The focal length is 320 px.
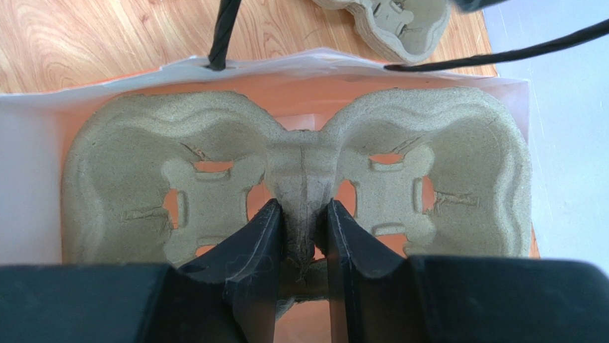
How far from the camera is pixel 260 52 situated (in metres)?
0.364

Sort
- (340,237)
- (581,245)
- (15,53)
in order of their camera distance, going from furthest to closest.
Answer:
1. (581,245)
2. (15,53)
3. (340,237)

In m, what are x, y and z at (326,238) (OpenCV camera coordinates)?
(0.008, 0.026, 0.126)

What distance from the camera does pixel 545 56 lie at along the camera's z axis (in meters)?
0.428

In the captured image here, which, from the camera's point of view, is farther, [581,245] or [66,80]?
[581,245]

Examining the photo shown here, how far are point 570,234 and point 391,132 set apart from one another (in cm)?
55.0

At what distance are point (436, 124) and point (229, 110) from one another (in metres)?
0.091

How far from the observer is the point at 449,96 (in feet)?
0.464

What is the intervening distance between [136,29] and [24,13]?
3.56 inches

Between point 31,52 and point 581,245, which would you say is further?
point 581,245

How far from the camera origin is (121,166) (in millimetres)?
142

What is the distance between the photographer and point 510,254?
0.150m

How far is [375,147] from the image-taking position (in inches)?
6.78

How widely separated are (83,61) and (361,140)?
29.5 centimetres

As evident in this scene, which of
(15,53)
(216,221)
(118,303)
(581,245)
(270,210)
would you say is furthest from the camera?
(581,245)

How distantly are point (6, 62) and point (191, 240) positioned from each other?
277 mm

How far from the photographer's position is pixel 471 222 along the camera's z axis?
0.162 m

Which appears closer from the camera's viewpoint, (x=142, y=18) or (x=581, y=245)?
(x=142, y=18)

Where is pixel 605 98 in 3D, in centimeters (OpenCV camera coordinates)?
(37.1, -9.1, 39.3)

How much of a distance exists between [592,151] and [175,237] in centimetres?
53.3

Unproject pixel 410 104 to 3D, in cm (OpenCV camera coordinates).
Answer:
(4.5, -2.9, 13.7)

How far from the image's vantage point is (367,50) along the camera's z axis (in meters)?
0.413

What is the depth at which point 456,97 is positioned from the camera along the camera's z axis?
0.142 meters
